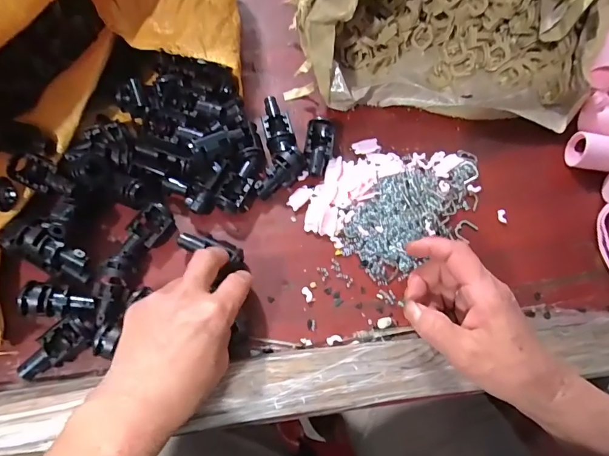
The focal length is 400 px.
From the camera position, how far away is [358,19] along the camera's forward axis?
15.01 inches

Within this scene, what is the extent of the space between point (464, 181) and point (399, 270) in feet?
0.351

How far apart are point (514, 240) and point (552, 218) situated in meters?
0.044

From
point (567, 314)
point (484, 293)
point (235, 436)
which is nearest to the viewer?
point (484, 293)

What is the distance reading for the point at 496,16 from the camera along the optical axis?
1.287 ft

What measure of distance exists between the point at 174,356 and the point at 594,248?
35.3 centimetres

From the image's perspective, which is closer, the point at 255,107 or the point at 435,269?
the point at 435,269

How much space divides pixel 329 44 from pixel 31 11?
21.5 cm

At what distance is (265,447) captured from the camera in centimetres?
43.0

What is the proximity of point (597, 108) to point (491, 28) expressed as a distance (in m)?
0.127

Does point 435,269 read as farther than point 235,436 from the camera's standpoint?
No

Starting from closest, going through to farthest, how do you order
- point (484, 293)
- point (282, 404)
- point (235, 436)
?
point (484, 293) < point (282, 404) < point (235, 436)

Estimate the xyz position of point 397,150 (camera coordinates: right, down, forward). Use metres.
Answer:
(0.089, -0.074, 0.379)

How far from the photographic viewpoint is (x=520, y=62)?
1.281 feet

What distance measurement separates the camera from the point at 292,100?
396 millimetres

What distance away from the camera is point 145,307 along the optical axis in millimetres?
248

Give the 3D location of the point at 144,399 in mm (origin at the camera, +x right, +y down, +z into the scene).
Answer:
(-87, 93, 216)

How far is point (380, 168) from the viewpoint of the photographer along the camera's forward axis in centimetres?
35.9

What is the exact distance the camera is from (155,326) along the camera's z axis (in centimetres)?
24.0

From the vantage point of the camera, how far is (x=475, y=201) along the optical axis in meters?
0.362

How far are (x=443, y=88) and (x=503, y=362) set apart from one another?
275mm

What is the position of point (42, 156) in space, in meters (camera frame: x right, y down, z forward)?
(-0.214, -0.059, 0.326)

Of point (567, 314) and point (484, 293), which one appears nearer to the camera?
point (484, 293)
